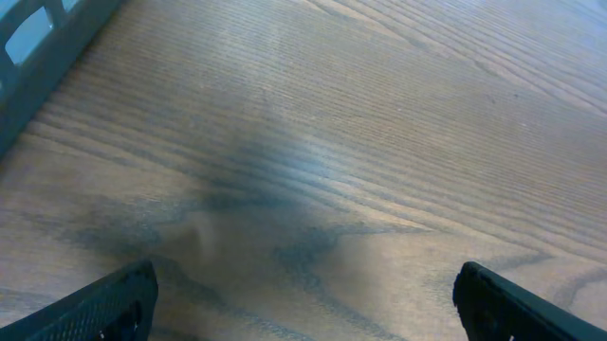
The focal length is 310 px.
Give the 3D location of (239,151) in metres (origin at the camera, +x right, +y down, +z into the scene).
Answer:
(-0.042, -0.013, 0.196)

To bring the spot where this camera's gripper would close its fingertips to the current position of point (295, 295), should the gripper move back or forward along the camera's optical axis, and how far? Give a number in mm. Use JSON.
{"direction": "forward", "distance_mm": 80}

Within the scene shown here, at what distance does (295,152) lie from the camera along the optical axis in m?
0.21

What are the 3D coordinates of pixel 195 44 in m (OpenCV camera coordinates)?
(-0.077, -0.089, 0.215)

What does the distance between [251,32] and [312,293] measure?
191 mm

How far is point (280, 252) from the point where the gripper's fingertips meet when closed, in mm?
88

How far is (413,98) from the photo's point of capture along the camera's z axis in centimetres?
26.5

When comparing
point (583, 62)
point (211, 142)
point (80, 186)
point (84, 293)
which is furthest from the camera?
point (583, 62)

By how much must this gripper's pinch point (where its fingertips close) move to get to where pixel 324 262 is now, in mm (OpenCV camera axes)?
(13, 22, 92)

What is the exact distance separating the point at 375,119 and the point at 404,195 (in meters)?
0.06

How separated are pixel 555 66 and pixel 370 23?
0.824 ft

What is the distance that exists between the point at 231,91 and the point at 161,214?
0.09 meters

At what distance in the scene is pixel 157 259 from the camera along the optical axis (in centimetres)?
16.0

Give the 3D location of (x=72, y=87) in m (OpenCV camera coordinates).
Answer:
(-0.135, -0.049, 0.177)

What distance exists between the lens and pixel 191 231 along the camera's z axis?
0.557 feet

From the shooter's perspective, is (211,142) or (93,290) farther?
(211,142)

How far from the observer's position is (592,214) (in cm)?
28.5

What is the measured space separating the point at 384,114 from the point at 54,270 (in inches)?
9.03

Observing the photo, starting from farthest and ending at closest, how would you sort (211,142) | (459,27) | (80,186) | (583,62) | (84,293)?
(583,62) → (459,27) → (211,142) → (80,186) → (84,293)

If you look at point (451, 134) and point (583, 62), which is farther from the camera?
point (583, 62)

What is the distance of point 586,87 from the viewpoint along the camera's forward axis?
1.208ft

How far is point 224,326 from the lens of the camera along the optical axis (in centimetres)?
15.8

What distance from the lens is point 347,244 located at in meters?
0.20

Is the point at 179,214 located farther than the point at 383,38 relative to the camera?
No

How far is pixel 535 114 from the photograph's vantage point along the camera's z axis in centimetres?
31.5

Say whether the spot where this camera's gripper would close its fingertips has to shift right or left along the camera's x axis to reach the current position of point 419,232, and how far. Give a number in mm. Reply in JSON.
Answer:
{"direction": "right", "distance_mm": 82}

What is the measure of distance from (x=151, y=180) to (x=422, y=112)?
21.5 centimetres
